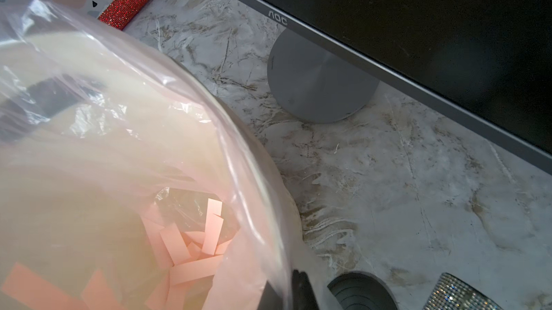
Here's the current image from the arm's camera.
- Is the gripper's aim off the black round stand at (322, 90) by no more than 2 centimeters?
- no
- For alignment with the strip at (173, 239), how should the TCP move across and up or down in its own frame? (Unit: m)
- left by 0.147 meters, then down by 0.133 meters
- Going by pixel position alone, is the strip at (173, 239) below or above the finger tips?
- above
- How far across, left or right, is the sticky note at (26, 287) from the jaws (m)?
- left by 0.205 meters
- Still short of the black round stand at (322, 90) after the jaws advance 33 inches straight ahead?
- no
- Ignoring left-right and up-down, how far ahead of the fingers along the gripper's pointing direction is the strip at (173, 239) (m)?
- 0.151 meters
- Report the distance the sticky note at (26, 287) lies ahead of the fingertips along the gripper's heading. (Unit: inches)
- 2.1 inches
